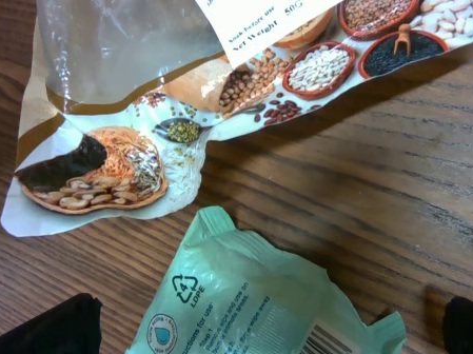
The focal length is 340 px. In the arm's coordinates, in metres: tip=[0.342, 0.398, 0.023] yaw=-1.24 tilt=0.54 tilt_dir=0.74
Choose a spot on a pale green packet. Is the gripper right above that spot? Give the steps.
Pale green packet: at (253, 317)
Going straight down, the gripper lands at: (286, 305)
Error right in the picture ≈ -0.010 m
Error up in the picture ≈ -0.004 m
Picture right, in the arm's axes = (cos(yaw), sin(yaw)) = (cos(-1.24), sin(-1.24)) = (0.325, -0.946)
Picture up, in the arm's axes = (-sin(yaw), cos(yaw)) = (0.946, 0.325)
Move = error right × picture right + error up × picture up = -0.010 × (0.325, -0.946) + (-0.004) × (0.946, 0.325) = (-0.007, 0.008) m
Target = tip + move = (0.342, 0.398) + (-0.007, 0.008) = (0.335, 0.406) m
Distance to move = √((-0.007)² + 0.008²) = 0.011 m
Lined up (within 0.02 m)? 0.011 < 0.02, so yes
